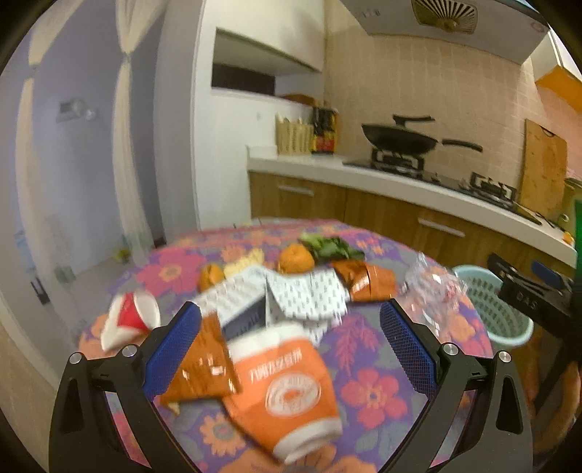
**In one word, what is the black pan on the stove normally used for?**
Cooking

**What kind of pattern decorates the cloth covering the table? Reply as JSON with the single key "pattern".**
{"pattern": "floral"}

**Assess if the point seen at (287,393) is at a larger distance from the camera than the surface at (348,281). Write 1 for yes and 0 for no.**
0

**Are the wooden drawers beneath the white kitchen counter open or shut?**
Shut

